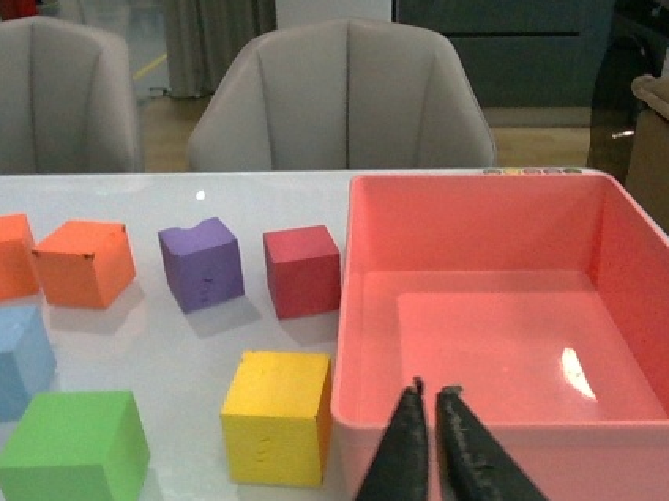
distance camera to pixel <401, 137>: 105 cm
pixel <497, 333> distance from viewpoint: 54 cm
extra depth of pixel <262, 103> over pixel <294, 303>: 48 cm
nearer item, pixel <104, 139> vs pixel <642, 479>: pixel <642, 479>
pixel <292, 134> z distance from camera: 107 cm
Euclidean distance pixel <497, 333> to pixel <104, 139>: 74 cm
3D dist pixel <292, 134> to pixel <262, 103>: 7 cm
